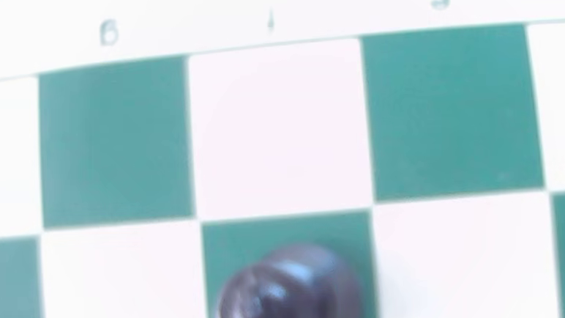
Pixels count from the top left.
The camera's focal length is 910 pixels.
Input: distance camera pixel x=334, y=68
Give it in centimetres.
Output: I'd estimate 19.8 centimetres.
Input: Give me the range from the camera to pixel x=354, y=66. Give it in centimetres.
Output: About 19.8 centimetres.
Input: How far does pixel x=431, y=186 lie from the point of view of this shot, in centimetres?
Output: Roughly 19.2 centimetres from the viewpoint.
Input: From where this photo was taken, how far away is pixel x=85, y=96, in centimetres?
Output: It's 20.6 centimetres away.
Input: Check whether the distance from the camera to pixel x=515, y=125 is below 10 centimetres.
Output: nope
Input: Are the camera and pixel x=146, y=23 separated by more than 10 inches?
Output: nope
